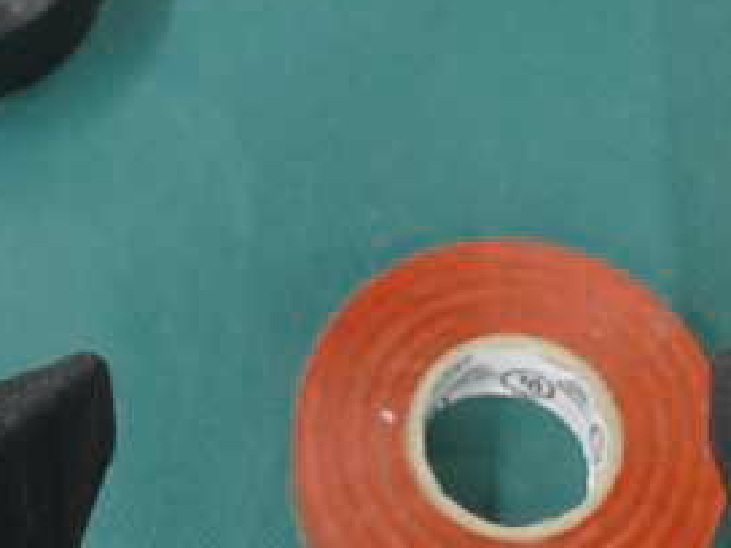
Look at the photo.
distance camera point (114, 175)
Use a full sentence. Looking through the camera, point (114, 175) is about 33 cm away.
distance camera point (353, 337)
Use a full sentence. Looking through the camera, point (353, 337) is about 29 cm away.
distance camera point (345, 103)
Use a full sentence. Looking through the camera, point (345, 103) is about 34 cm away.
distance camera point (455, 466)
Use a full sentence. Looking through the camera, point (455, 466) is about 30 cm away.
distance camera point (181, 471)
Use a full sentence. Looking through the camera, point (181, 471) is about 30 cm away.
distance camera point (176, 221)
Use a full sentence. Looking through the camera, point (176, 221) is about 32 cm away.
